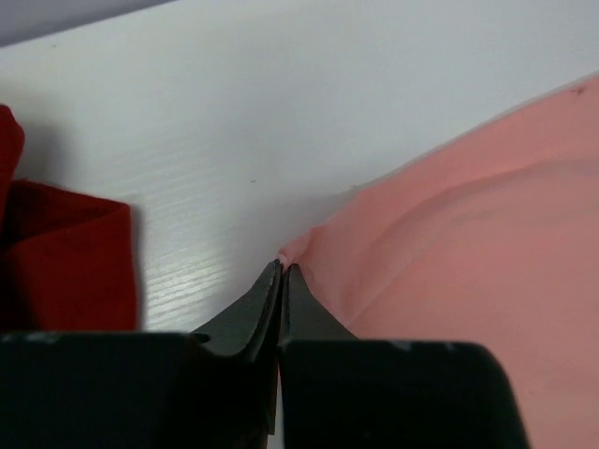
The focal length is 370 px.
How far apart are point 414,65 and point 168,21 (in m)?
0.138

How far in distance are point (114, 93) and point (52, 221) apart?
0.234 ft

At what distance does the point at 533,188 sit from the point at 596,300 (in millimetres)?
73

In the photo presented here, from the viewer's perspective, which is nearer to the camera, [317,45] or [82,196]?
[82,196]

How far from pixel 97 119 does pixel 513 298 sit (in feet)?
0.792

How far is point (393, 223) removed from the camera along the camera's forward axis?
0.198 m

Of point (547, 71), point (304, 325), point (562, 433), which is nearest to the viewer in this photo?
point (304, 325)

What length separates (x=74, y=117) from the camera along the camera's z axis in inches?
7.23

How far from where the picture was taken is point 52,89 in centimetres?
18.4

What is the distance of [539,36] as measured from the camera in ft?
0.723

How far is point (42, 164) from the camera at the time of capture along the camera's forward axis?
0.589 feet

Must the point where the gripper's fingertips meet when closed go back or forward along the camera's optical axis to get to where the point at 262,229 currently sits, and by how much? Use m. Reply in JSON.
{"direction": "forward", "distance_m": 0.040}

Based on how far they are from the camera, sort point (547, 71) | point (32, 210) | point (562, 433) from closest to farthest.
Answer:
point (32, 210) < point (562, 433) < point (547, 71)

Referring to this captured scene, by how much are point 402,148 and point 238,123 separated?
9.1 centimetres

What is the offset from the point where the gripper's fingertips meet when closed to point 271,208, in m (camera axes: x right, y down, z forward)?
(-0.008, -0.027, 0.042)

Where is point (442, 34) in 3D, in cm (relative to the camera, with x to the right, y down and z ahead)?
(8.5, -11.3, 21.3)

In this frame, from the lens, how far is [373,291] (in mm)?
194

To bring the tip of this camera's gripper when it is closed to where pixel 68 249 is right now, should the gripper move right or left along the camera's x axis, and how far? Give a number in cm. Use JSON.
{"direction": "left", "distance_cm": 9.2}

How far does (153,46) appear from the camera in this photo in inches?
7.55

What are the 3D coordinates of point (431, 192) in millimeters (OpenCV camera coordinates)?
(74, -19, 201)

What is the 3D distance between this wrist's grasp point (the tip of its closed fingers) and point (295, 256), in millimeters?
38

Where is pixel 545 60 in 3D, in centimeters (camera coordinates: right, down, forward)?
(15.0, -10.1, 21.9)

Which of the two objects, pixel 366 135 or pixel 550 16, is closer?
pixel 366 135

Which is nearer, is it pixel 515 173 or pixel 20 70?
pixel 20 70

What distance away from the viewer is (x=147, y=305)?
18.0 cm

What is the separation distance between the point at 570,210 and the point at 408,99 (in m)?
0.115

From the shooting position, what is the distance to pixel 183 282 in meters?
0.183
